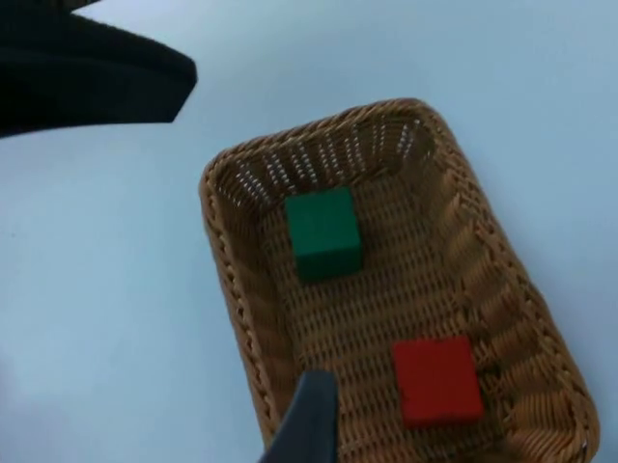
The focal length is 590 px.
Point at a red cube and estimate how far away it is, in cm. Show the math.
Pixel: (437, 380)
Endpoints: (431, 339), (445, 424)
Apparent span = sqrt((445 - 431)^2 + (424 - 339)^2) = 86 px
Real span ≈ 5.3 cm
Distance from the camera = focal length * real span / apparent span = 590 * 5.3 / 86 = 36.4 cm
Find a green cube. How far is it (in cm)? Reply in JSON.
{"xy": [323, 232], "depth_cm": 41.9}
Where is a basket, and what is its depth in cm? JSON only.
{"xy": [228, 242], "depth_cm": 42.1}
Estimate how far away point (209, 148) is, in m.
0.530
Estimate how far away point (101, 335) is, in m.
0.468
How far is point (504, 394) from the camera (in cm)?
40.8
